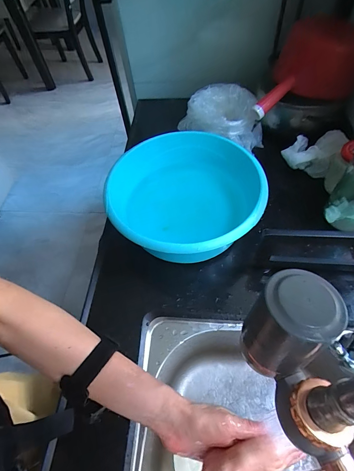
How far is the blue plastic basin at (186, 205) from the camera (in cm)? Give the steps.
Edge pixels: (103, 196), (269, 196)
Real span: about 35.0 cm
Span in the image = 269 - 103 = 166 px
Focal length: about 280 px
Depth = focal length * real span / span in the image = 280 * 35.0 / 166 = 59.0 cm
